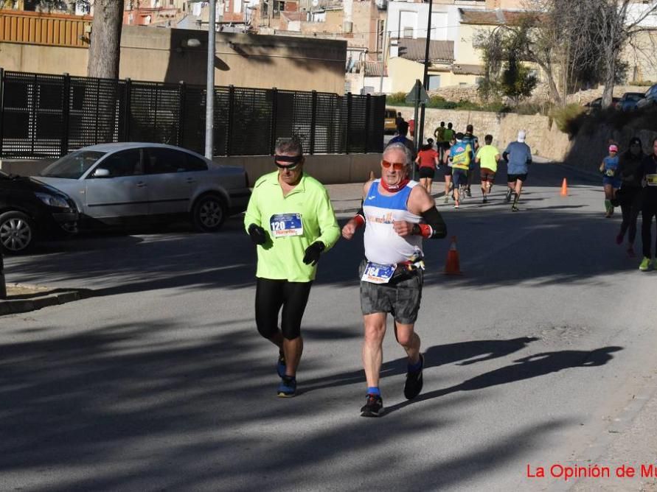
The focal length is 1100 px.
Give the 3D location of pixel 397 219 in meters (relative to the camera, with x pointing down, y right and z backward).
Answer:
(-0.18, 0.46, -7.32)

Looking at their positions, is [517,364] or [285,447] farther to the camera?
[517,364]

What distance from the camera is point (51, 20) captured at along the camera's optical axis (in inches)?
1328

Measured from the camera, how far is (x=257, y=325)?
7.72 m

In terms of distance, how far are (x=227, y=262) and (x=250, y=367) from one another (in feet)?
22.0

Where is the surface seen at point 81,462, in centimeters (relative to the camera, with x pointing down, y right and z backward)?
(121, -137, -610)

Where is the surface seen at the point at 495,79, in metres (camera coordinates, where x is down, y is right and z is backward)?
(-12.00, 12.02, -78.64)

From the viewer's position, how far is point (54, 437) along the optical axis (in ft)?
21.6

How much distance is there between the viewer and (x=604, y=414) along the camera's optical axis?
7769 mm

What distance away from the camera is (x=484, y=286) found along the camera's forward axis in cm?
1396

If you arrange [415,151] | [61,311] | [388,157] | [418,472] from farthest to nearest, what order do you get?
[415,151], [61,311], [388,157], [418,472]

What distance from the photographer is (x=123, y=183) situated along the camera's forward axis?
59.1 feet

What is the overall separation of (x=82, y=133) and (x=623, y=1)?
43172 millimetres

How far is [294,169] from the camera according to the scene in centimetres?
756

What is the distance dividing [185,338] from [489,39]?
238ft

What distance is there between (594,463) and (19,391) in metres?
3.98

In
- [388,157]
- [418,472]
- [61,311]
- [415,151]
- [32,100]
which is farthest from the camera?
[415,151]

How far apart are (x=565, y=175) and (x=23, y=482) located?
41456mm

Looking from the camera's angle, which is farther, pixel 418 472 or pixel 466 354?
pixel 466 354

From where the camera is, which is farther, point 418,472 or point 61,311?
point 61,311

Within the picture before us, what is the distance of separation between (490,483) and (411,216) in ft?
6.64

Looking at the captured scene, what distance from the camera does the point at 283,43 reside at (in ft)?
116

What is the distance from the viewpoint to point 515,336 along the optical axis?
1067 cm
